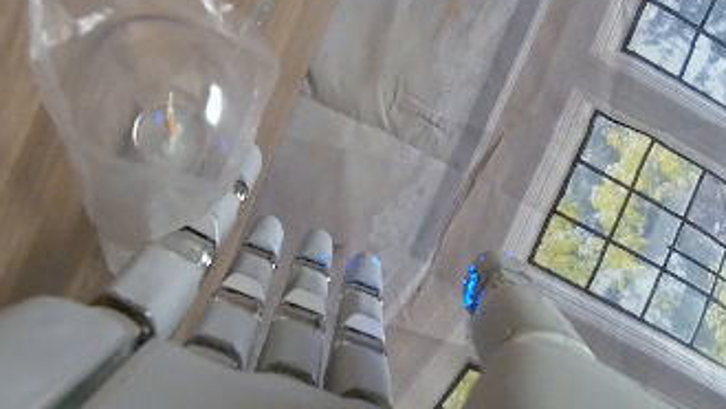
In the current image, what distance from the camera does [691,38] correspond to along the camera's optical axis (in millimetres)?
574

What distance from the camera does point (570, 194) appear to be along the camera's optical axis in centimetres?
54.1

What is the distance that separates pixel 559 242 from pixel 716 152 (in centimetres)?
19.4

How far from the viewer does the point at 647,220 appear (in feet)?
1.806

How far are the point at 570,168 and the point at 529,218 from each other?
66 millimetres

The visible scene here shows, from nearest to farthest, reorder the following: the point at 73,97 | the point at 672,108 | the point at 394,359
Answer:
the point at 73,97
the point at 394,359
the point at 672,108

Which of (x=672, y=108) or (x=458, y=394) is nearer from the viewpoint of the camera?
(x=458, y=394)

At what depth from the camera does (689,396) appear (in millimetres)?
551

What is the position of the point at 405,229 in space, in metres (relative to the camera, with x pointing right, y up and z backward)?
(0.043, -0.026, -0.518)

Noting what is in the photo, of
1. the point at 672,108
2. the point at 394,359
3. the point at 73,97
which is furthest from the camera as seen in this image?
the point at 672,108

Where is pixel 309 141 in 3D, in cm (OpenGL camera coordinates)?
(-5.8, 5.9, -51.9)

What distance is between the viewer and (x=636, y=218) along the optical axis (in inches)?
21.60

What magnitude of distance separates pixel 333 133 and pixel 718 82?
0.415 m

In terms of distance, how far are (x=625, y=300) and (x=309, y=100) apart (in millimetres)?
390

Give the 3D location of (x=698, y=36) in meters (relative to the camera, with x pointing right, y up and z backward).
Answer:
(0.352, 0.161, -0.575)

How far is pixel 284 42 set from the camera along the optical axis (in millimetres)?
352

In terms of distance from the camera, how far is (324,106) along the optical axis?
528 millimetres

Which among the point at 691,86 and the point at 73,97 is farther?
the point at 691,86

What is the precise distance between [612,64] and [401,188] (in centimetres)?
25.3

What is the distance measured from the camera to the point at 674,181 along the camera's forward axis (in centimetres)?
55.9

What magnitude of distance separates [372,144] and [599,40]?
0.259 m

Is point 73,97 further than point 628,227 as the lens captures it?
No

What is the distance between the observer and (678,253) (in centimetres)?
55.5
